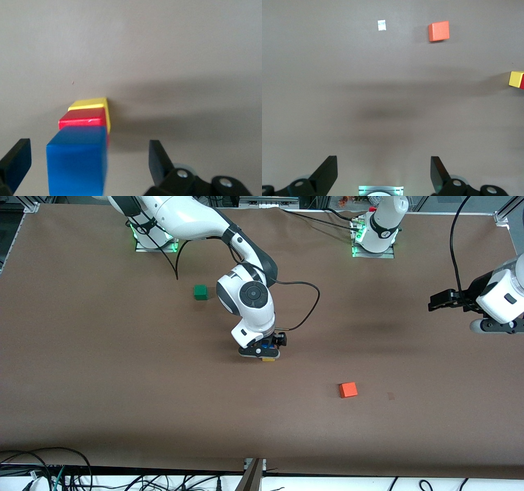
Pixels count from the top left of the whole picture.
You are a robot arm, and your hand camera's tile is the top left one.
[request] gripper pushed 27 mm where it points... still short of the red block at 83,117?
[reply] Yes.
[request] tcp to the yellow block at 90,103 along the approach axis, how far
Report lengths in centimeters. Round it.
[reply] 12 cm.
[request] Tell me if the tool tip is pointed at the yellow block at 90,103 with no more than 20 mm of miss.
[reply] Yes.
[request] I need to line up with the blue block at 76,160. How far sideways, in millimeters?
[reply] Left by 13 mm.
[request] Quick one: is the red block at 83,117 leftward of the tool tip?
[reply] Yes.
